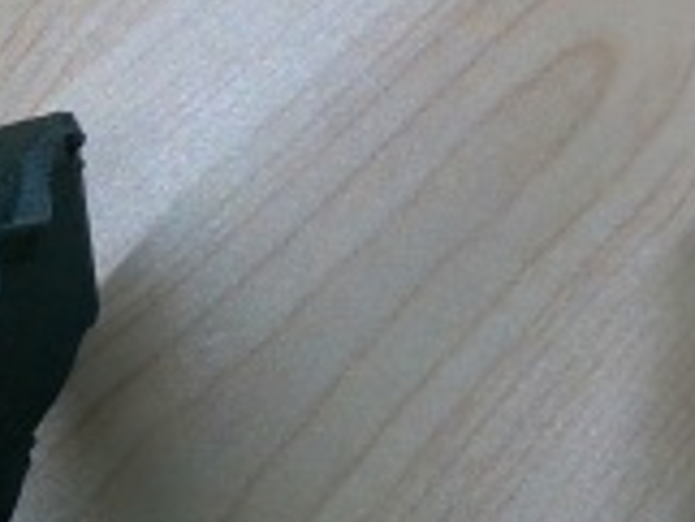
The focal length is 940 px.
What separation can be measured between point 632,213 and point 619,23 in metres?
0.03

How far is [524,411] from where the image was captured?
98 millimetres

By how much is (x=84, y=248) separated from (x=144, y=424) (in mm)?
27

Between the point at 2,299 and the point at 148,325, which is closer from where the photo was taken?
the point at 2,299

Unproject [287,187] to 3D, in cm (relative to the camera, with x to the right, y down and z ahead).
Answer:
(-0.7, -0.9, 10.7)

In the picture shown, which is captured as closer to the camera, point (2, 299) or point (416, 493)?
point (2, 299)

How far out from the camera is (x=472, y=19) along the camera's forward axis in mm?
115

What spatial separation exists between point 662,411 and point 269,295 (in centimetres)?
4.3

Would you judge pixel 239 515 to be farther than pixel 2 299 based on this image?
Yes

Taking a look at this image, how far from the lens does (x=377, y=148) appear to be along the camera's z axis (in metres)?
0.11

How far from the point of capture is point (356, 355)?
3.94 inches

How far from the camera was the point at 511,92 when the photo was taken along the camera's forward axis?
0.365 feet

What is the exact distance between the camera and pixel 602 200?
106 millimetres

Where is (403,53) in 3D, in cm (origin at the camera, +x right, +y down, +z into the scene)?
(0.7, -2.5, 11.4)

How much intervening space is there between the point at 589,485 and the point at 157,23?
0.07m

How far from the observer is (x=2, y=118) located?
0.11 m

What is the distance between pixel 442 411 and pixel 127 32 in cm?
6.0

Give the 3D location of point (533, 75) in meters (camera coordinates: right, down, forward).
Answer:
(0.023, -0.023, 0.112)

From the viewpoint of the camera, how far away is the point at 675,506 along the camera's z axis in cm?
9.4

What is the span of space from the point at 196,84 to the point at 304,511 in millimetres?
51

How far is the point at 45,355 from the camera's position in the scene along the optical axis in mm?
72
